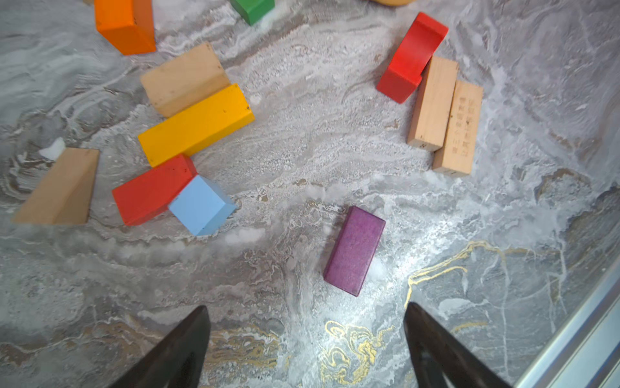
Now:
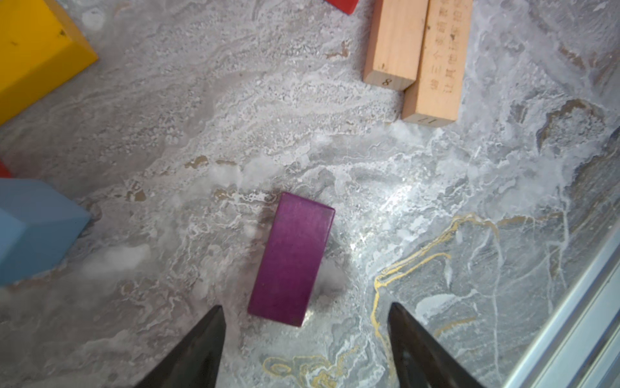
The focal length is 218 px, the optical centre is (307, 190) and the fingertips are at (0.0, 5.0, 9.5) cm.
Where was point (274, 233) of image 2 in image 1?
[346, 230]
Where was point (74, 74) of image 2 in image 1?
[241, 126]
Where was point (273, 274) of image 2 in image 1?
[342, 257]
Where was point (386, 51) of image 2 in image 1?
[423, 127]
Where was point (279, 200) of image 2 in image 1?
[348, 211]
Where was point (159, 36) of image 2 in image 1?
[288, 109]
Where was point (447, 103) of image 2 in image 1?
[463, 162]
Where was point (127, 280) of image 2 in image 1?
[249, 249]
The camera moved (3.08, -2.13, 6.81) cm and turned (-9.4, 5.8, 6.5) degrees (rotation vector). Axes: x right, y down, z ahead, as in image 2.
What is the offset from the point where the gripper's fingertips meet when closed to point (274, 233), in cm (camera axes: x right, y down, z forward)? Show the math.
In image 1: (346, 230)
Lens distortion: small
Corrected for the turn = (346, 230) rotated by (9.4, -5.8, -6.5) degrees = (325, 190)
Parallax in x = 325 - 274 = 51 px
Pixels from centre = 325 - 307 = 18 px
Depth = (focal length * move right - pixels from centre * move ahead) / parallax = (218 * 3.08 - 18 * 6.81) / 51 = (671.44 - 122.58) / 51 = 548.86 / 51 = 10.8 cm
Right of the camera = (x - centre x) * depth / focal length = (274 - 307) * 10.8 / 218 = -1.6 cm
Down from the camera = (y - centre y) * depth / focal length = (233 - 190) * 10.8 / 218 = 2.1 cm
Offset = (right, down, depth) - fingertips = (-1.6, 2.1, 10.8) - (0.0, 5.0, 9.5) = (-1.6, -2.9, 1.3) cm
Between the fingers? no
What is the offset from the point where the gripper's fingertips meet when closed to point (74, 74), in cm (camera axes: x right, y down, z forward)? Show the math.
In image 1: (241, 126)
Lens distortion: small
Corrected for the turn = (241, 126) rotated by (9.4, -5.8, -6.5) degrees = (201, 92)
Parallax in x = 201 - 74 = 127 px
Pixels from centre = 201 - 307 = -106 px
Depth = (focal length * move right - pixels from centre * move ahead) / parallax = (218 * 3.08 - (-106) * 6.81) / 127 = (671.44 - (-721.86)) / 127 = 1393.3 / 127 = 11.0 cm
Right of the camera ≈ -11.8 cm
Down from the camera ≈ -5.4 cm
Offset = (right, down, depth) - fingertips = (-11.8, -5.4, 11.0) - (0.0, 5.0, 9.5) = (-11.8, -10.4, 1.5) cm
Between the fingers? no
